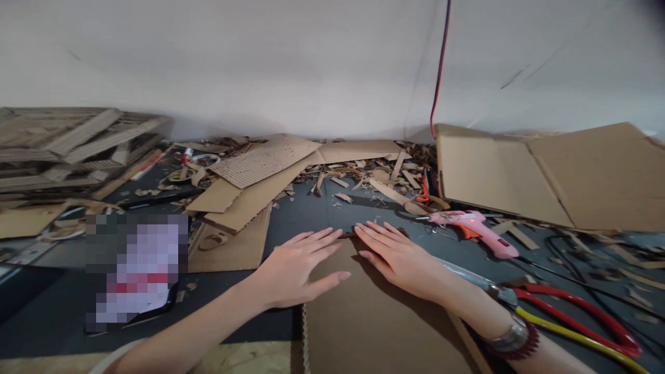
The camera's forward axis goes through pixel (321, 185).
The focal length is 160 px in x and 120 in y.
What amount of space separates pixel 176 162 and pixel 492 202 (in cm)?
75.1

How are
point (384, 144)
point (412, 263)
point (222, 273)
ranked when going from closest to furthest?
point (412, 263) < point (222, 273) < point (384, 144)

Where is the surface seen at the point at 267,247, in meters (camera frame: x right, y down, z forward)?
(-0.090, 0.136, 0.273)

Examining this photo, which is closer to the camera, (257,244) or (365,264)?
(365,264)

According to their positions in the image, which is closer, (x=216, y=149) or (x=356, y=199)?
(x=356, y=199)

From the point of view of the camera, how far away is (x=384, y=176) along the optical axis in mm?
409

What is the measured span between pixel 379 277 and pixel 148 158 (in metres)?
0.635

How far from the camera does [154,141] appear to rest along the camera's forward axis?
1.521ft

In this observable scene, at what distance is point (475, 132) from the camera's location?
464 mm

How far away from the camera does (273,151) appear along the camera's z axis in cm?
44.6

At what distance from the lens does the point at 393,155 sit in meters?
0.473

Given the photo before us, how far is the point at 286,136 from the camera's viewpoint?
0.495m

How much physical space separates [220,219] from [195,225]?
55 mm

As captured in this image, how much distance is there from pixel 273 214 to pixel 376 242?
0.197 m

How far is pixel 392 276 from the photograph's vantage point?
0.210 meters

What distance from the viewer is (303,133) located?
0.516 metres

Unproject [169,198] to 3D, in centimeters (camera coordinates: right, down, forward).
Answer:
(-31.0, 3.4, 33.4)

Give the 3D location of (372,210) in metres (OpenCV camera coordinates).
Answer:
(0.104, 0.064, 0.333)

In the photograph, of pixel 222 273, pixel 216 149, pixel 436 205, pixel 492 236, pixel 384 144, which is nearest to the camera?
pixel 222 273

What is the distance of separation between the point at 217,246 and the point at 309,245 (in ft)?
0.492

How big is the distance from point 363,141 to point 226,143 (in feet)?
1.388

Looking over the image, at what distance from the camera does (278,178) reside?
1.195ft
